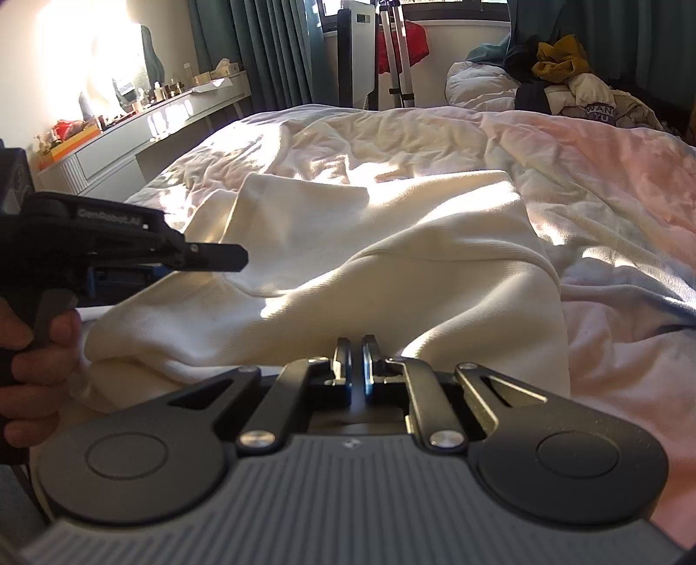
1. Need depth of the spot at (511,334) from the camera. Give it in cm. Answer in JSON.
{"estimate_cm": 12.2}
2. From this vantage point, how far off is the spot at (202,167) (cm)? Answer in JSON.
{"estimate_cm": 46.9}
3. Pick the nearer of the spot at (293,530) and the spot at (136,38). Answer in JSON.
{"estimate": "spot at (293,530)"}
